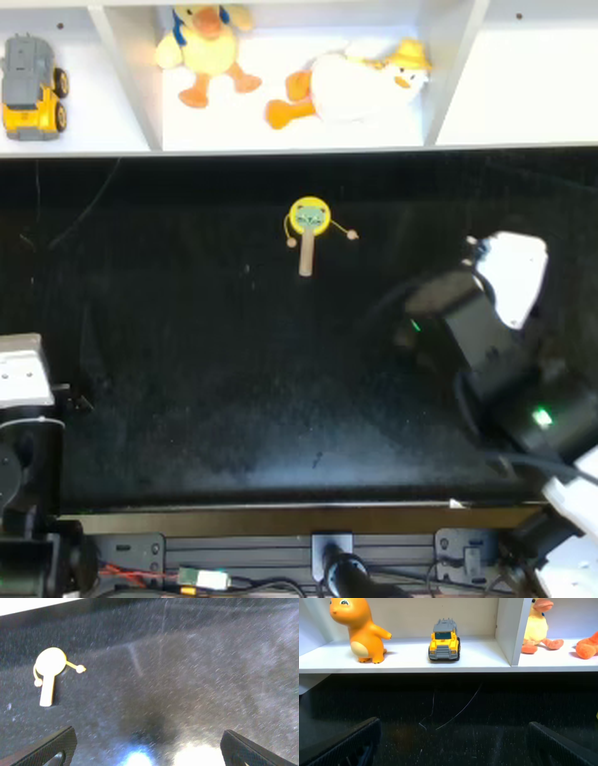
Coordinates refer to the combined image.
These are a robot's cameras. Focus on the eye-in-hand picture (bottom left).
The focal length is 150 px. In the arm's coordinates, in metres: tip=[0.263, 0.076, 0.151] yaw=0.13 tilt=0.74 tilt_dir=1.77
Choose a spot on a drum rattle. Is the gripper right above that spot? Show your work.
Drum rattle: pixel (49, 675)
Where the gripper would land: (155, 725)
Error right in the image ≈ -0.186 m
Error up in the image ≈ 0.080 m
Image right, in the arm's axes = (cos(yaw), sin(yaw)) = (cos(0.13), sin(0.13)) = (0.992, 0.130)
Image up, in the arm's axes = (-sin(yaw), cos(yaw)) = (-0.130, 0.992)
Move = error right × image right + error up × image up = -0.186 × (0.992, 0.130) + 0.080 × (-0.130, 0.992) = (-0.195, 0.055) m
New position = tip + move = (0.263, 0.076) + (-0.195, 0.055) = (0.068, 0.131) m
Distance to move = √((-0.195)² + 0.055²) = 0.203 m
Lined up (within 0.02 m)? 0.203 ≥ 0.02, so no
